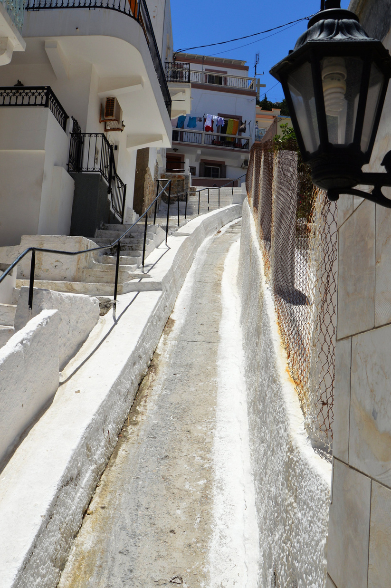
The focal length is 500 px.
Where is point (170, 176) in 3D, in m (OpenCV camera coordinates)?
(-1.17, -5.52, 23.49)

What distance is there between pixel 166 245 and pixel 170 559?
7.25 meters

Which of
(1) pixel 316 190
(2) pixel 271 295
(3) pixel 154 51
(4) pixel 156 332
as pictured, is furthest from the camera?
(3) pixel 154 51

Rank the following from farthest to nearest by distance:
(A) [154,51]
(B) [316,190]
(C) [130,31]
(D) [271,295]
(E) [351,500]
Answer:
(A) [154,51], (C) [130,31], (D) [271,295], (B) [316,190], (E) [351,500]

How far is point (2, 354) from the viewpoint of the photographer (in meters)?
3.37

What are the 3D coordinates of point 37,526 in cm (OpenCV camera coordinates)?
(-90, 132, 280)

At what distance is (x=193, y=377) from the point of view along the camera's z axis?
5.65 m

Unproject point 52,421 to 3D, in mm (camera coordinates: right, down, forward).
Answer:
(-1097, 979, 3798)

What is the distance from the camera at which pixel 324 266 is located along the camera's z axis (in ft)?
9.59

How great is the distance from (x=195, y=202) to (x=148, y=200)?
12.3ft

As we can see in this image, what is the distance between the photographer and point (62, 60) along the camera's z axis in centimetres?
1057

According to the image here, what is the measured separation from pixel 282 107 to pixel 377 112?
38167 millimetres

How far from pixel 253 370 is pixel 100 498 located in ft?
6.77

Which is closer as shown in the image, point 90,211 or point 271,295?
point 271,295

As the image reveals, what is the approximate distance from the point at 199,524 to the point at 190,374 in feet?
7.55

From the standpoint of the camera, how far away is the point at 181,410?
16.3 ft

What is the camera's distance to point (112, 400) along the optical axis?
4.38 metres

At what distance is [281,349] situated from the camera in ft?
12.8

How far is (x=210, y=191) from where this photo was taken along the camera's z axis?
24267mm

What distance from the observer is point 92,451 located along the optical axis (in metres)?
3.81

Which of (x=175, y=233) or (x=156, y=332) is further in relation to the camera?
(x=175, y=233)

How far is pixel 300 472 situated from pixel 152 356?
3.74 meters
